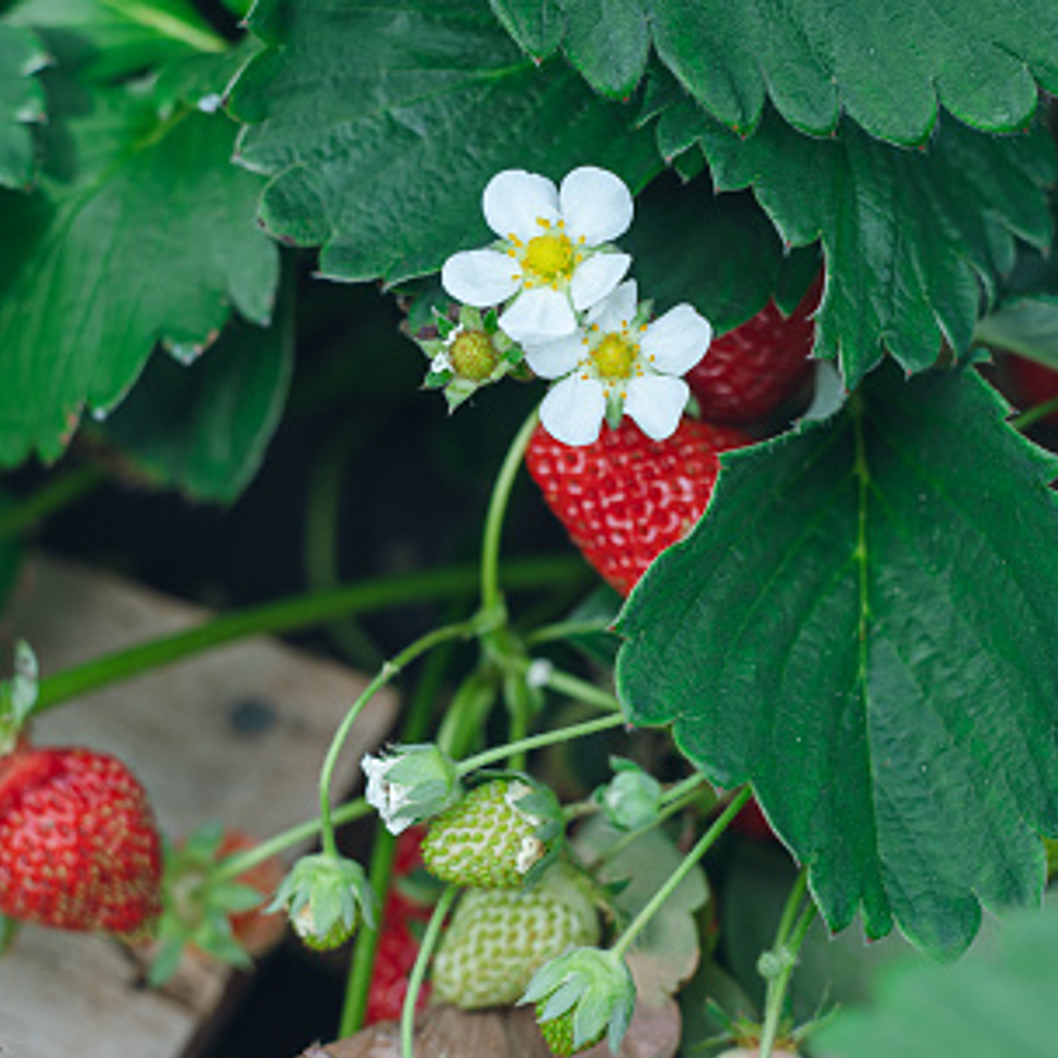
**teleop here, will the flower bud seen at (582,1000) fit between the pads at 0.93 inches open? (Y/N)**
Y

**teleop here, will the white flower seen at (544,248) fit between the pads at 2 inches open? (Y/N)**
Y

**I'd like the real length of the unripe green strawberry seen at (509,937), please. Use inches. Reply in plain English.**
Approximately 0.9 inches.

